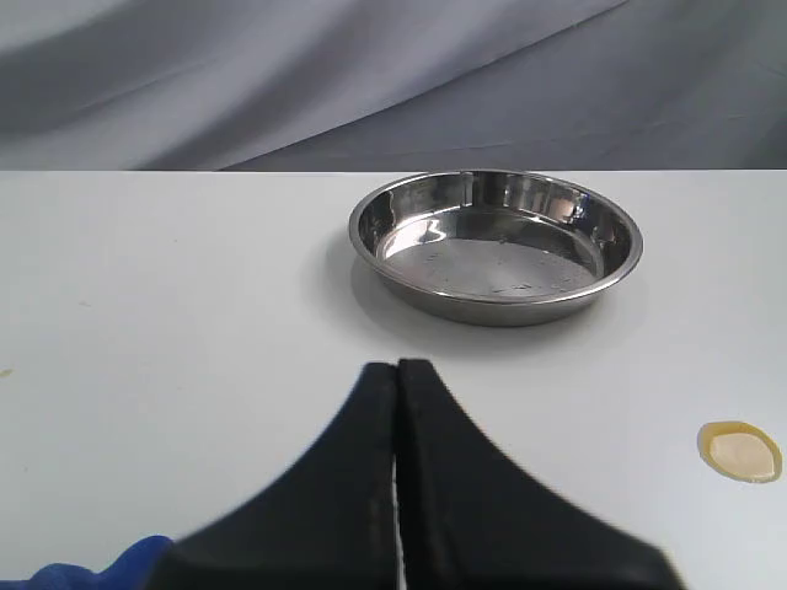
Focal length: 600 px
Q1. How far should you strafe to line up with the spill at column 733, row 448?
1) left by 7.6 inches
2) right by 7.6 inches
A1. 2

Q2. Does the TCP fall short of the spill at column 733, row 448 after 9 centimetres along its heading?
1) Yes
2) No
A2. 1

